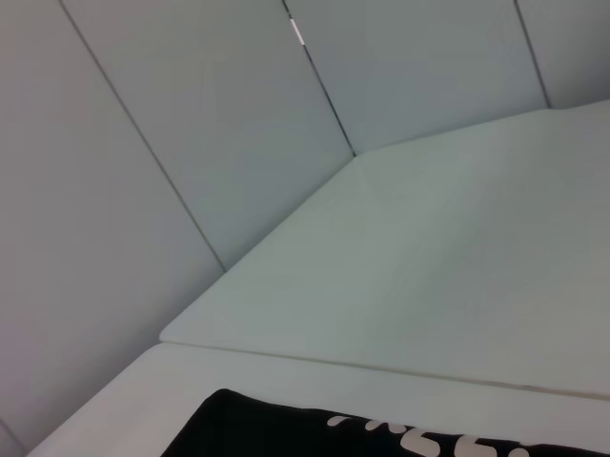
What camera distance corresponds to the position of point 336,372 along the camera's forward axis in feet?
1.87

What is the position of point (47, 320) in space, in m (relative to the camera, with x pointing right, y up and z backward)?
(-0.369, -0.126, -0.817)

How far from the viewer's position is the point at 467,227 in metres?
0.71

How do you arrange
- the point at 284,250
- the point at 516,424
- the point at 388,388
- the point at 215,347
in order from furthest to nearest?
the point at 284,250 → the point at 215,347 → the point at 388,388 → the point at 516,424

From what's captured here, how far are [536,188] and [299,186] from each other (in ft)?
1.65

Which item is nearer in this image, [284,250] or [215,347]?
[215,347]

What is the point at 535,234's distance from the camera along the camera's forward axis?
2.042 ft

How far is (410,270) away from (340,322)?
0.10m

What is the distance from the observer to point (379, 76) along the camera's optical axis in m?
1.07

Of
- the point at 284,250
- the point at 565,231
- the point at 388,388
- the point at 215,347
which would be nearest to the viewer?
the point at 388,388

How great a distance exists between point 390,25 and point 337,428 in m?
0.74

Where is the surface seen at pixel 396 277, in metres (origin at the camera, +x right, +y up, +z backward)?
(0.102, -0.055, -0.681)

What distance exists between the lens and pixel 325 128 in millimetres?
1163

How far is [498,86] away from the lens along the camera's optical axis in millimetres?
957

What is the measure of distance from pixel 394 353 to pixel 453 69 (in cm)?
60.2

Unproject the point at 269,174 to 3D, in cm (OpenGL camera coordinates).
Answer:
(-7.7, 10.4, -106.8)

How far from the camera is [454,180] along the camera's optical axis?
85.3cm

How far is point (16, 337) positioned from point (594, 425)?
2.341 ft

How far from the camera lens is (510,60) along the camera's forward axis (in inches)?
36.24

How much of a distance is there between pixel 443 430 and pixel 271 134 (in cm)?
73.3

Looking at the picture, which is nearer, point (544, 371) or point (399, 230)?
point (544, 371)

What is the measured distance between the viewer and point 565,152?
2.505 ft

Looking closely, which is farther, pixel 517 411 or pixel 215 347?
pixel 215 347
